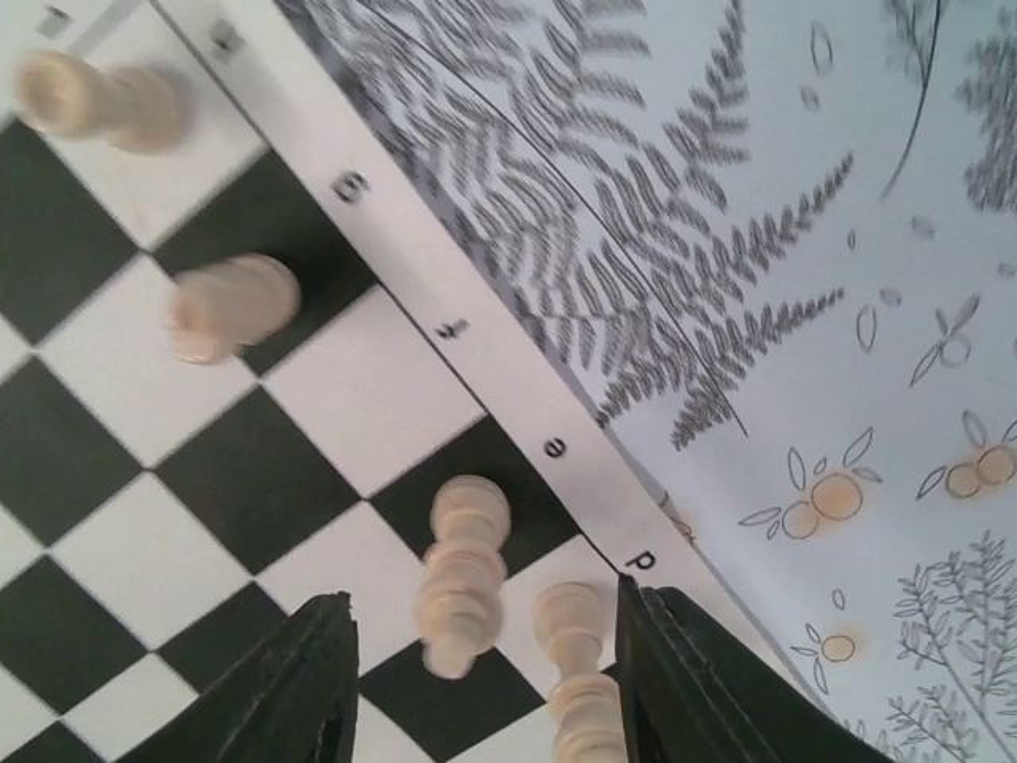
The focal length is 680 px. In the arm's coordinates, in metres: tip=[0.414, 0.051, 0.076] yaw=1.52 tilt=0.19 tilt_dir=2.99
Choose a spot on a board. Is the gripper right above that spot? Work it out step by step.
Board: pixel (92, 501)
Going straight down, the gripper lands at: (497, 461)
Gap right in the picture ~ -0.100 m
Gap up in the picture ~ -0.010 m
Picture right, in the arm's axes = (cos(yaw), sin(yaw)) = (cos(1.52), sin(1.52)) = (0.051, 0.999)
Picture up, in the arm's axes = (-sin(yaw), cos(yaw)) = (-0.999, 0.051)
Move = gap right * picture right + gap up * picture up = -0.100 * (0.051, 0.999) + (-0.010) * (-0.999, 0.051) = (0.005, -0.100) m
Target = tip + move = (0.414, 0.051) + (0.005, -0.100) = (0.419, -0.049) m
Length of the move = sqrt(0.005**2 + (-0.100)**2) = 0.100 m
Lined up (within 0.02 m)? 0.100 >= 0.02, so no
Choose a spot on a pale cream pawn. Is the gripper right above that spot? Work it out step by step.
Pale cream pawn: pixel (456, 611)
Going straight down, the gripper lands at: (497, 461)
Gap right in the picture ~ -0.008 m
Gap up in the picture ~ -0.009 m
Picture right, in the arm's axes = (cos(yaw), sin(yaw)) = (cos(1.52), sin(1.52)) = (0.051, 0.999)
Picture up, in the arm's axes = (-sin(yaw), cos(yaw)) = (-0.999, 0.051)
Move = gap right * picture right + gap up * picture up = -0.008 * (0.051, 0.999) + (-0.009) * (-0.999, 0.051) = (0.009, -0.008) m
Target = tip + move = (0.414, 0.051) + (0.009, -0.008) = (0.423, 0.043) m
Length of the move = sqrt(0.009**2 + (-0.008)**2) = 0.012 m
Lined up (within 0.02 m)? 0.012 < 0.02, so yes
